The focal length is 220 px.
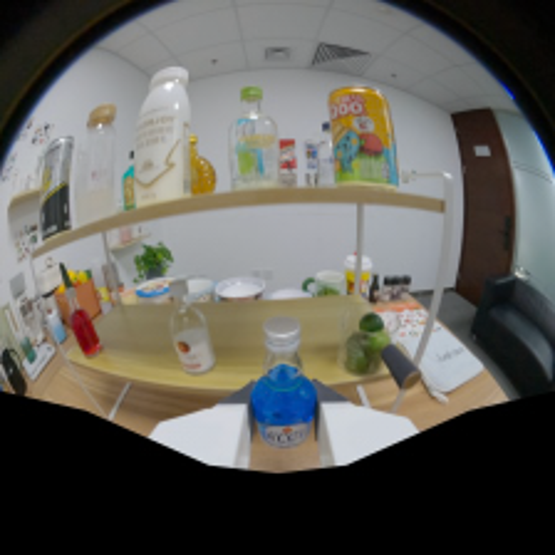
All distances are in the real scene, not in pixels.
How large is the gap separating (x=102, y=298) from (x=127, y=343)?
0.564 metres

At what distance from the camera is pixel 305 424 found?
0.097 m

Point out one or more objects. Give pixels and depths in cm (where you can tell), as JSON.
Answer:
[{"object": "green-filled glass", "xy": [365, 345]}, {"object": "blue bottle", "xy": [283, 400], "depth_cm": 9.3}, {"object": "small clear bottle", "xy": [189, 338]}]

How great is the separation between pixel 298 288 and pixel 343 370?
1976 mm

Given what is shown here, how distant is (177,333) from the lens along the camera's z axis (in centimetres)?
18.1

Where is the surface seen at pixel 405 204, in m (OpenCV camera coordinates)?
(0.091, -0.053, 0.128)

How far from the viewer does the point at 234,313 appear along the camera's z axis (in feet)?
1.072

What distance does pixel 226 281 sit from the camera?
675mm

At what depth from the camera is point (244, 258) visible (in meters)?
2.046

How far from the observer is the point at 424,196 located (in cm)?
12.6

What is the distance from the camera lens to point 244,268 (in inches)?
81.96

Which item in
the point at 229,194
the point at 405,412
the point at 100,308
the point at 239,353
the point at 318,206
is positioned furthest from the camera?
the point at 318,206

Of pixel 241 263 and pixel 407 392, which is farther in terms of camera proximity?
pixel 241 263

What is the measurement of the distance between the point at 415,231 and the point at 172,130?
247.3 centimetres

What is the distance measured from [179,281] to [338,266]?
204.0 centimetres

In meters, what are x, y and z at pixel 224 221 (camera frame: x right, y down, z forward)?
(-0.493, -0.530, 1.914)

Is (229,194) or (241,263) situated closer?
(229,194)

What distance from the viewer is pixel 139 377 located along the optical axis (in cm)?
18.6
